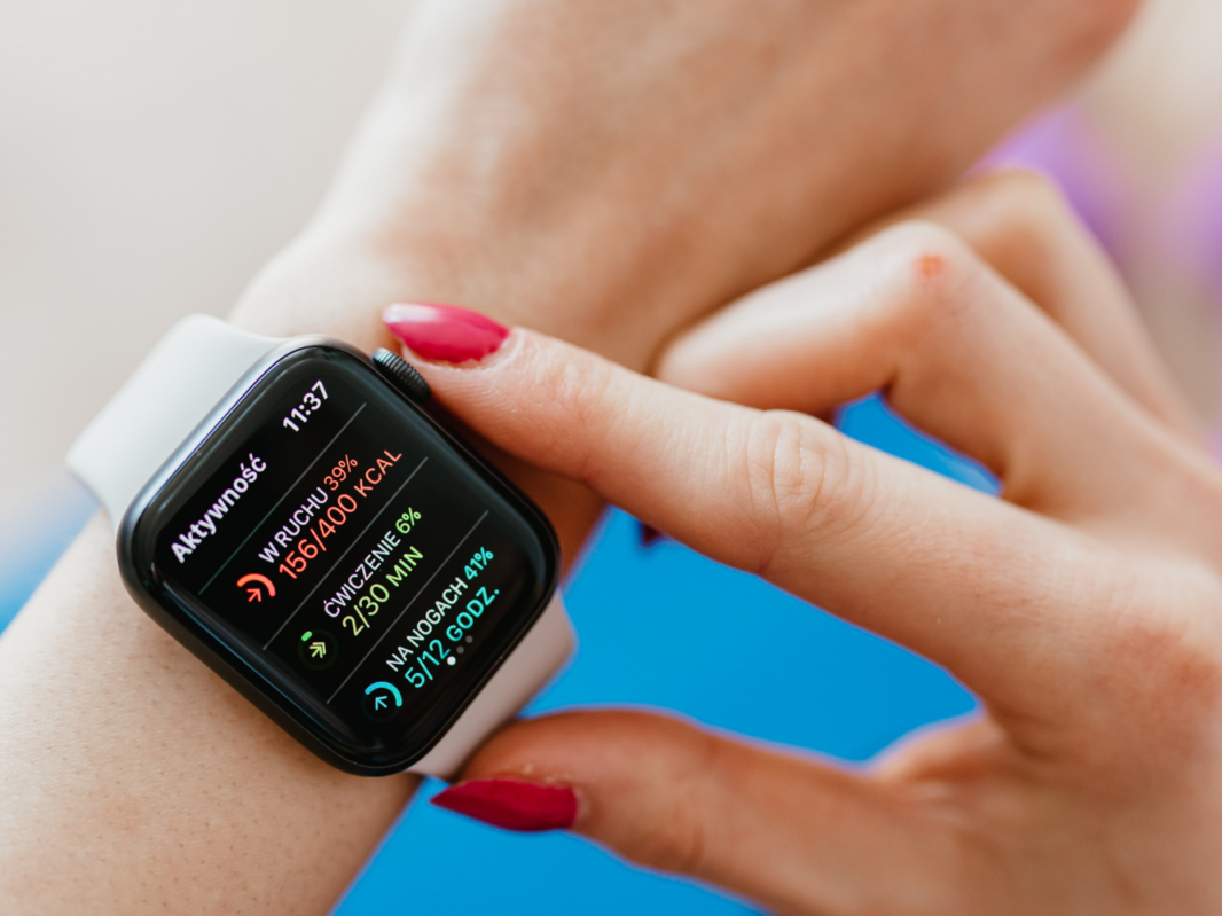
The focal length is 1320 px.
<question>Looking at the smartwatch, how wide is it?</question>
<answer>Probably around 1.5 inches.</answer>
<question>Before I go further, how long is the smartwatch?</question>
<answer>It's 2.4 inches long.</answer>
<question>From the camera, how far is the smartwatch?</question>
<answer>6.1 inches, roughly.</answer>
